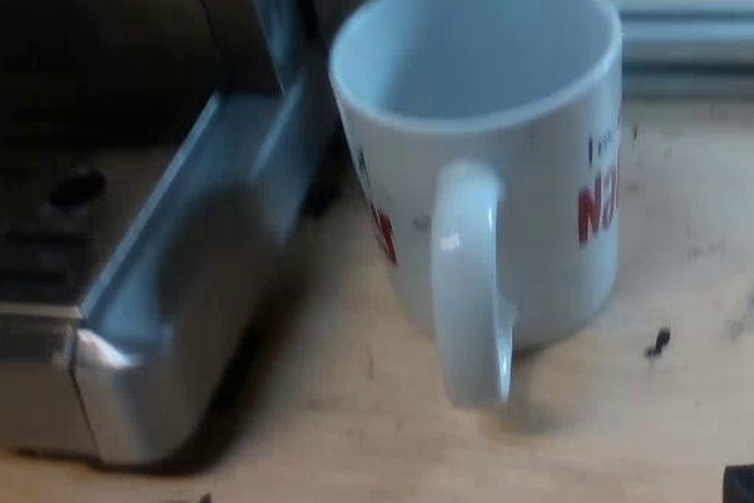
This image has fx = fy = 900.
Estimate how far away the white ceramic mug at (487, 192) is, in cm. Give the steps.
Actual size ≈ 7.7 cm
Edges: (364, 192), (618, 192)
Size in the image = 618 - 364 = 254 px
Distance from the camera = focal length · actual size / size in the image = 900 · 7.7 / 254 = 27.3 cm
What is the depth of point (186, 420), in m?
0.27
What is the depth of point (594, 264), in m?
0.28
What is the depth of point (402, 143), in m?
0.23
